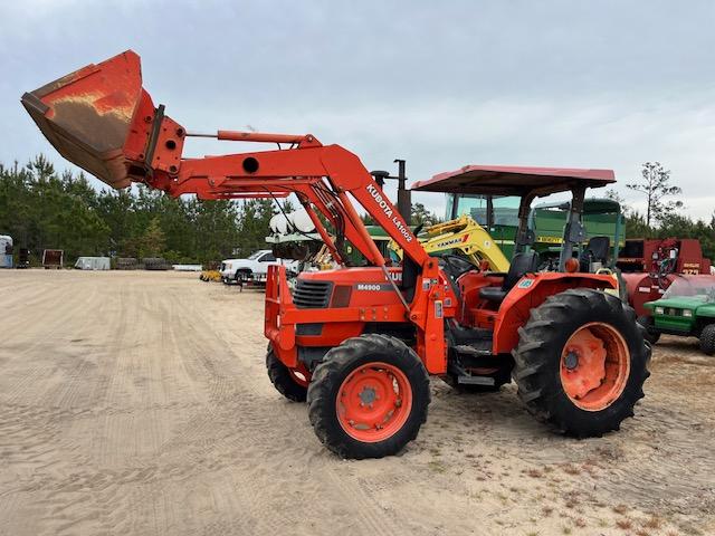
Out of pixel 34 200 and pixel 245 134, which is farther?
pixel 34 200

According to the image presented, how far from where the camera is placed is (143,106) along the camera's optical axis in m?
4.31

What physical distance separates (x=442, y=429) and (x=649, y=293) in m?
7.76

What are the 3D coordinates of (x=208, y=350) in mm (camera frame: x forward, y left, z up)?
(9586, 2430, -1338)

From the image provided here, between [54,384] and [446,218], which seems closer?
[54,384]

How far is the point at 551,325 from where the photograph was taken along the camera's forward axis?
5000mm

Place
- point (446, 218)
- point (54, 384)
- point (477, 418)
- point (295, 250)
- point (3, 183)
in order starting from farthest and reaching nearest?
1. point (3, 183)
2. point (295, 250)
3. point (446, 218)
4. point (54, 384)
5. point (477, 418)

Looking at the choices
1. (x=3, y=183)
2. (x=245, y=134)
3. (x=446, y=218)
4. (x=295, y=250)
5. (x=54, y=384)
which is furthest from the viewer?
(x=3, y=183)

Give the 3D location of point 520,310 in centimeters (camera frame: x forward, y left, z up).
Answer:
(545, -151, -40)

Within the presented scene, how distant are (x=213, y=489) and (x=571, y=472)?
8.45ft

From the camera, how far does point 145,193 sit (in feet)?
189

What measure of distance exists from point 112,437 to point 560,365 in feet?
12.9

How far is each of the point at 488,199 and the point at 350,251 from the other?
19.7 ft

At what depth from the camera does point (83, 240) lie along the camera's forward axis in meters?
47.0

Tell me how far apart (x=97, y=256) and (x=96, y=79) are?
4905cm

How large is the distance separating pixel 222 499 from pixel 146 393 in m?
3.25

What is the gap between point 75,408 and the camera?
19.7 feet

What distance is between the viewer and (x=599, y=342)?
5555 mm

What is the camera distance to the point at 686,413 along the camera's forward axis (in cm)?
605

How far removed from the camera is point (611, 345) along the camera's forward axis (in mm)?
5508

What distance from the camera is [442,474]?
430cm

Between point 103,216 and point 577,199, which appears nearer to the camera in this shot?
point 577,199

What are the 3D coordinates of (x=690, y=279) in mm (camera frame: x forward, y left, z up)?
(11133, -6310, -222)
